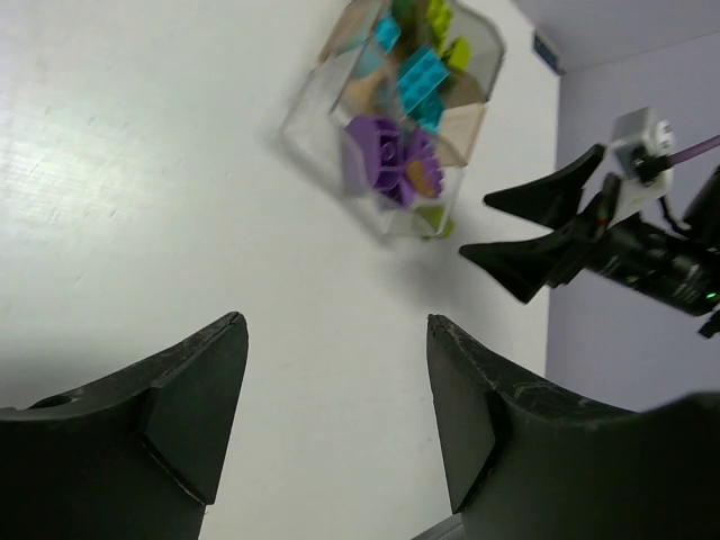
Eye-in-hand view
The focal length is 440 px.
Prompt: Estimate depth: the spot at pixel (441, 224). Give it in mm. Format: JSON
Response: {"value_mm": 400}

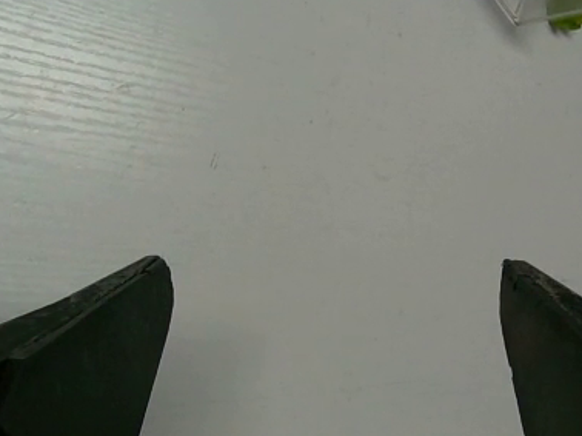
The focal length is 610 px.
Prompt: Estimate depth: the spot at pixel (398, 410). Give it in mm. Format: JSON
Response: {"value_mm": 347}

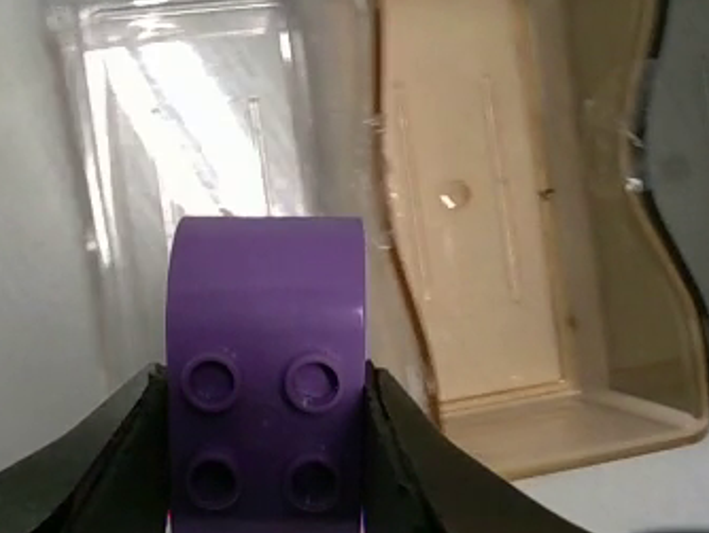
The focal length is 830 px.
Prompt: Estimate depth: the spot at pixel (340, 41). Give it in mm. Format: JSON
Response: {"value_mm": 244}

